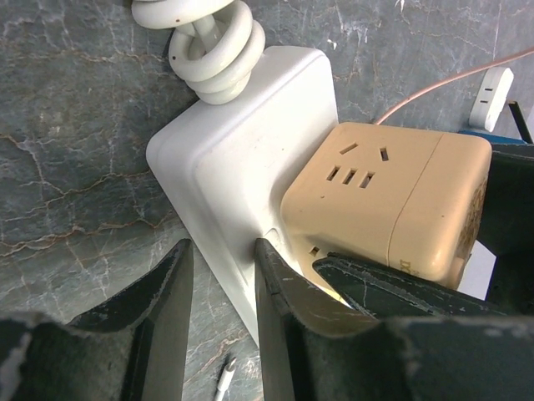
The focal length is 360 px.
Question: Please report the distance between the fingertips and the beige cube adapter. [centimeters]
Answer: It measures 6.5 cm.

